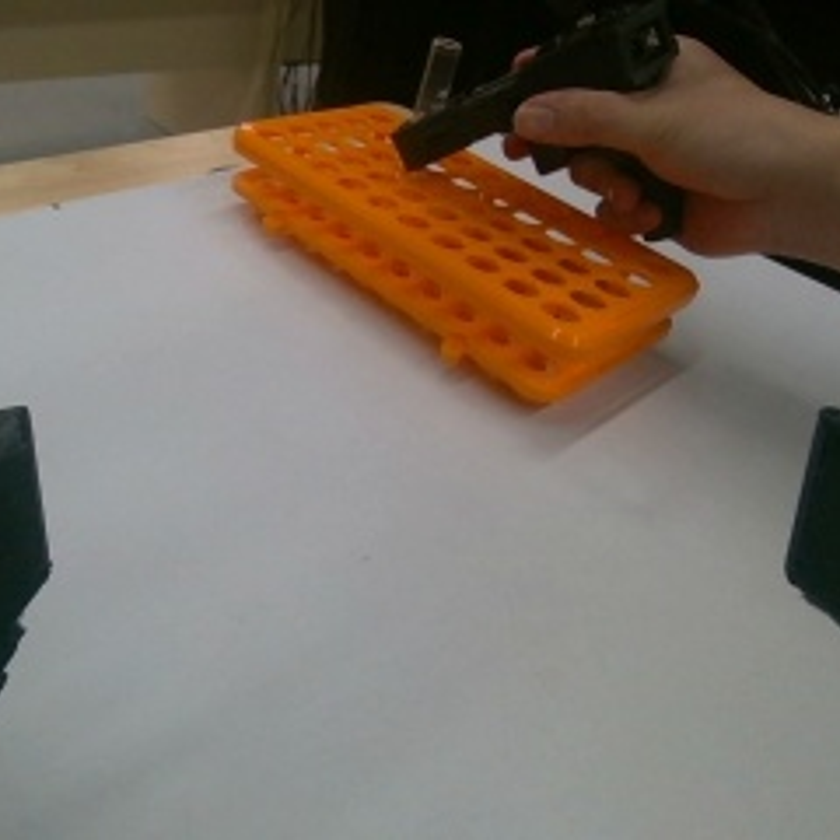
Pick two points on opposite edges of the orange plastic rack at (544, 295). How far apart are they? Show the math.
Physical span: about 24.8 cm
Edges: (236, 130), (637, 353)
Span in pixels = sqrt((637 - 236)^2 + (353 - 130)^2) = 459 px
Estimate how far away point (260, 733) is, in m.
0.218
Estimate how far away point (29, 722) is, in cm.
20.8
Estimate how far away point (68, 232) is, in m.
0.408
